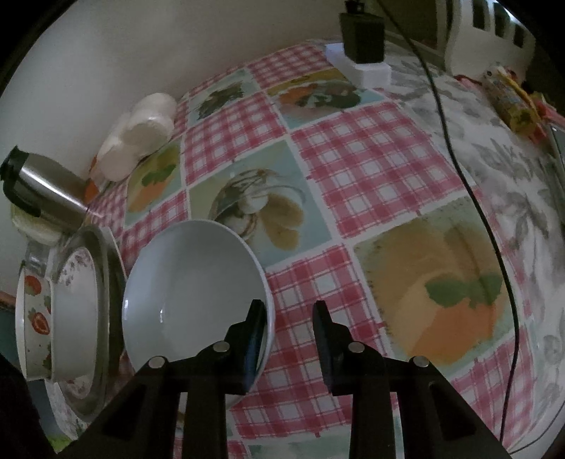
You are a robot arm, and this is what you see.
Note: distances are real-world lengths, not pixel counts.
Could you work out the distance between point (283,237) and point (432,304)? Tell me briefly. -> approx 118 mm
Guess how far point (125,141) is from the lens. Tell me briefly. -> Roughly 224 mm from the viewpoint.
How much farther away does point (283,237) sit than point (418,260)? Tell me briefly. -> by 34 mm
